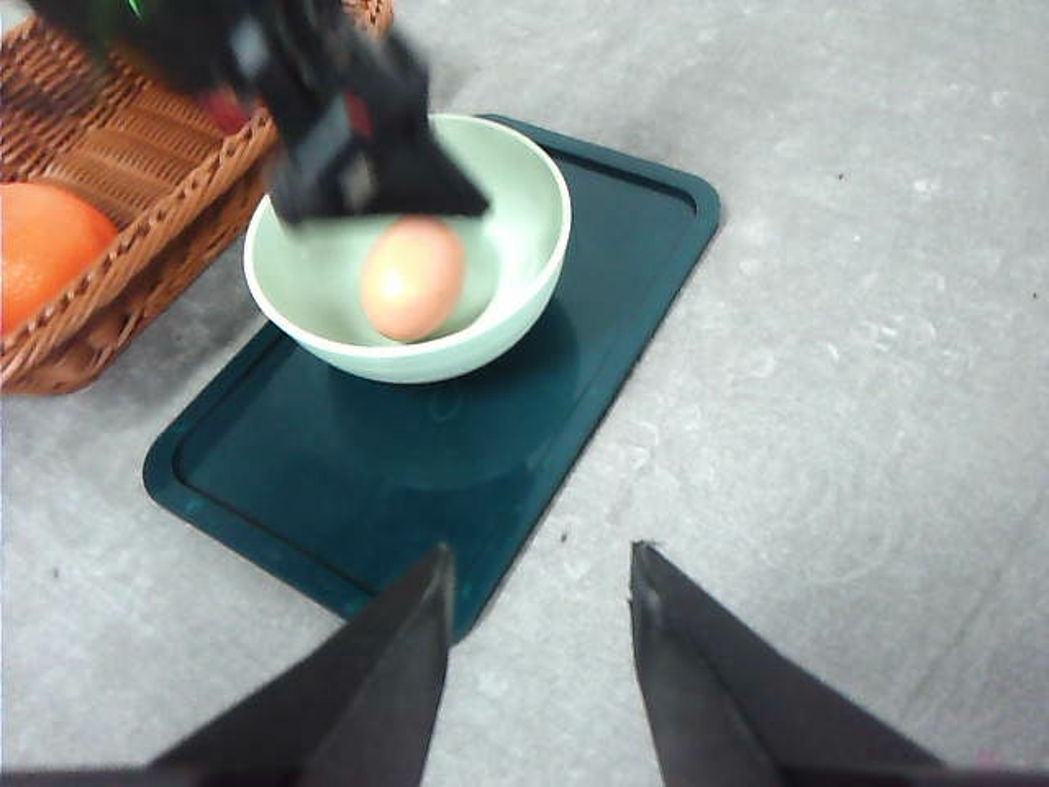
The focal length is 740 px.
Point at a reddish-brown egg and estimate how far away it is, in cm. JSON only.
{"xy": [412, 279], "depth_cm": 30.1}
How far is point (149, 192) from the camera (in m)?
0.40
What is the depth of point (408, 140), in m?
0.27
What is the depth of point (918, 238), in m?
0.35
